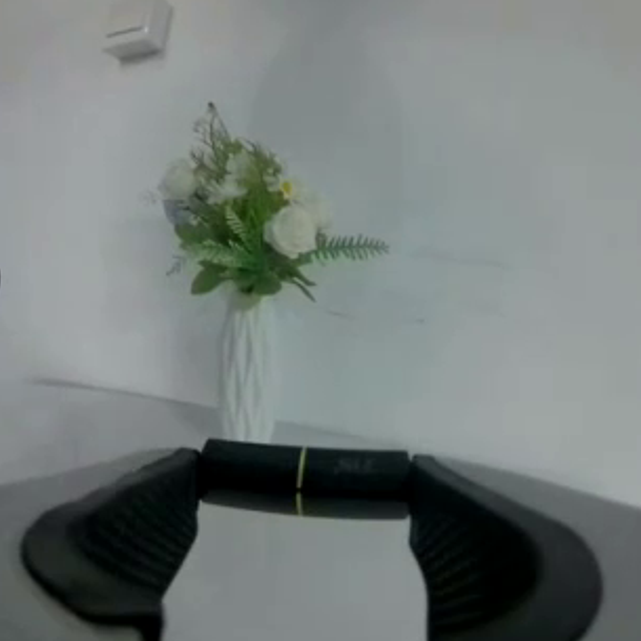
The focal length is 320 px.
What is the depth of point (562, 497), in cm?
38.8
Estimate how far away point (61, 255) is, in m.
0.47
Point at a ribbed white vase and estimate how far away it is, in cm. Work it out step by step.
Location: (246, 339)
Edges: (221, 366), (274, 366)
Size in pixels = 274 - 221 = 53 px
Physical size ~ 5.6 cm
Distance = focal length * physical size / size in pixels = 320 * 5.6 / 53 = 33.8 cm
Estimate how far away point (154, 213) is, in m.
0.42
